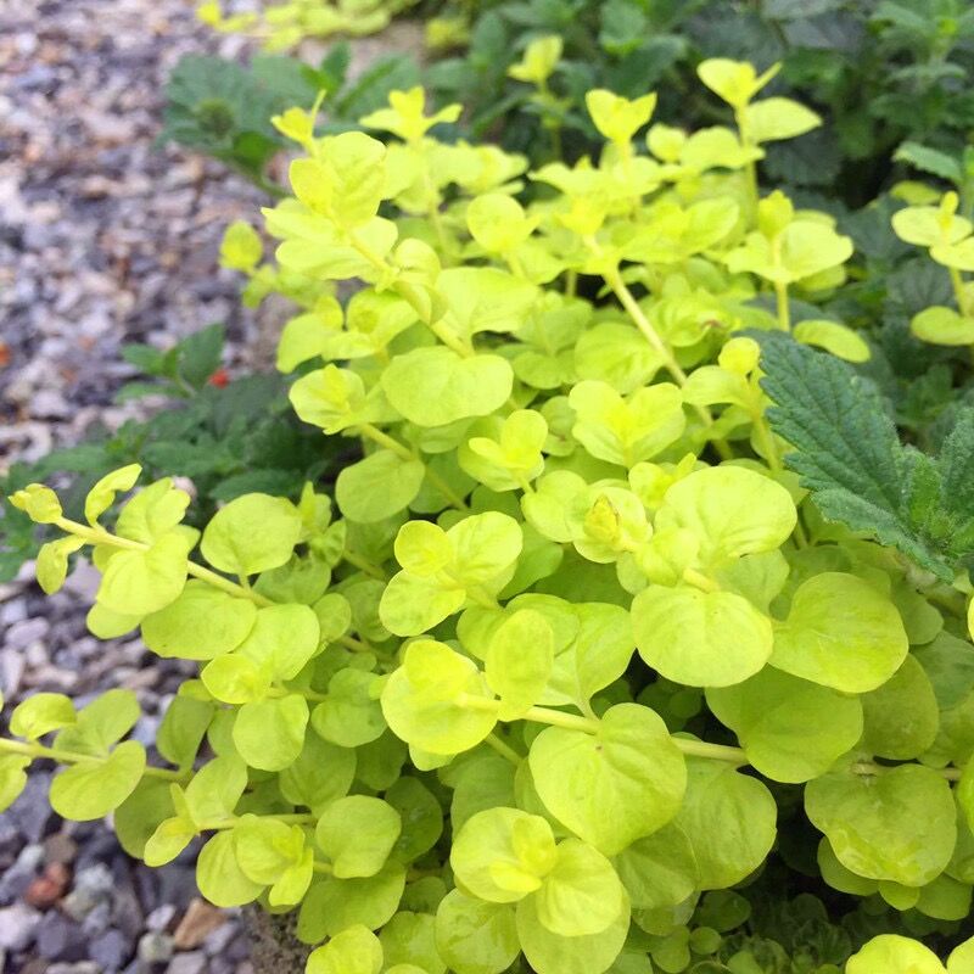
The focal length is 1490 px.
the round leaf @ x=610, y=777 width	20 mm
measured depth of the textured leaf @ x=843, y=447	223 mm
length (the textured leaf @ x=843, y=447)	45 mm
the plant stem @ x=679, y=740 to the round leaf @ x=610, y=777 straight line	16 mm
